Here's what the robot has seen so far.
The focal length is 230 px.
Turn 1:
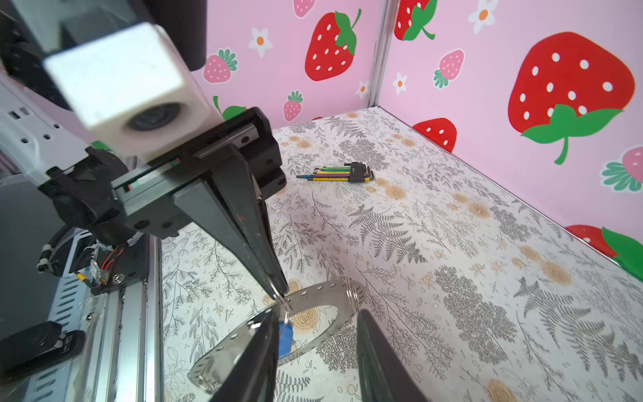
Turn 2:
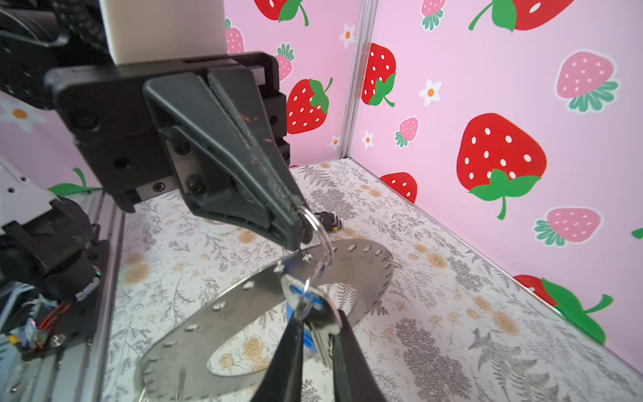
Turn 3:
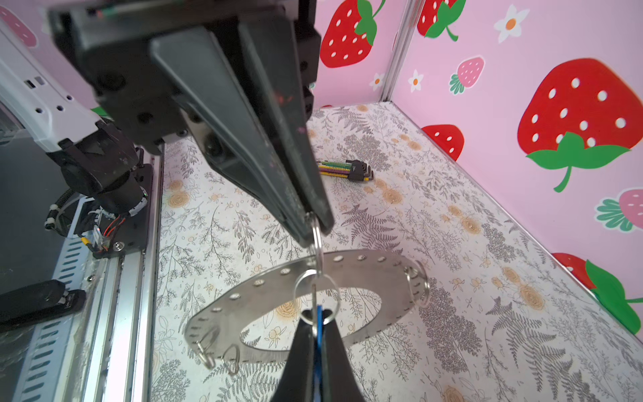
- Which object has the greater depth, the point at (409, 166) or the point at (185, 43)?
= point at (409, 166)
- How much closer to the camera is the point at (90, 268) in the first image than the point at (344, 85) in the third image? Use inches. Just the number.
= 17
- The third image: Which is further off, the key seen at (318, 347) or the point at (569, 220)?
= point at (569, 220)
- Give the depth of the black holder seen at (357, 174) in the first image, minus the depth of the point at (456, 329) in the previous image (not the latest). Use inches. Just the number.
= 5
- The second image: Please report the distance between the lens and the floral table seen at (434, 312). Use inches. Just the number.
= 16
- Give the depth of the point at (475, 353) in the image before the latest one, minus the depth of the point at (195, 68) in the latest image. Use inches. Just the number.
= 11
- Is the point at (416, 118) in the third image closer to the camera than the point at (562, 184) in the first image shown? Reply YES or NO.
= NO
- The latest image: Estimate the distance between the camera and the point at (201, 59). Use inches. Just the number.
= 3
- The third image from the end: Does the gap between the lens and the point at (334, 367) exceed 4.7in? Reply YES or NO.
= YES
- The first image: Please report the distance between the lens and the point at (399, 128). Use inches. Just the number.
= 28
